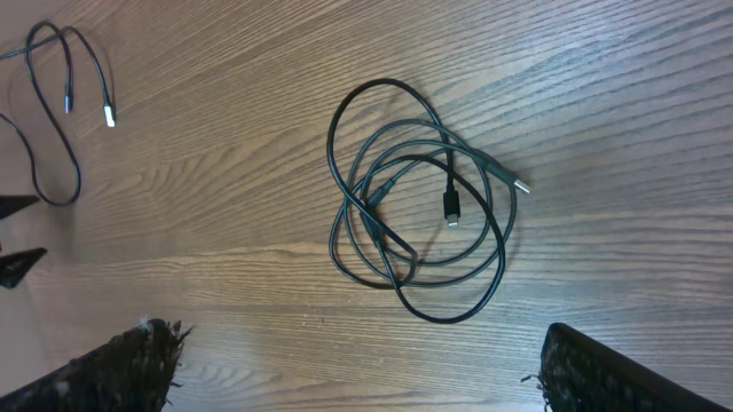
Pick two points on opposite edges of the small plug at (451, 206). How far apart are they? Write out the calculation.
Physical span ≈ 3.2 cm
Opposite edges: (451, 188), (451, 227)
Apparent span = 227 - 188 = 39 px
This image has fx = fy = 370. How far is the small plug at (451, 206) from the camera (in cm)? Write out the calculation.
Distance = focal length * physical span / apparent span = 370 * 3.2 / 39 = 30.4 cm
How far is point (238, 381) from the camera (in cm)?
50.0
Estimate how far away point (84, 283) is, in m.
0.65
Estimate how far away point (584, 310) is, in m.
0.29
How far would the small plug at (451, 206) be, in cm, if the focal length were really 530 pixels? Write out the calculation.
Distance = focal length * physical span / apparent span = 530 * 3.2 / 39 = 43.5 cm
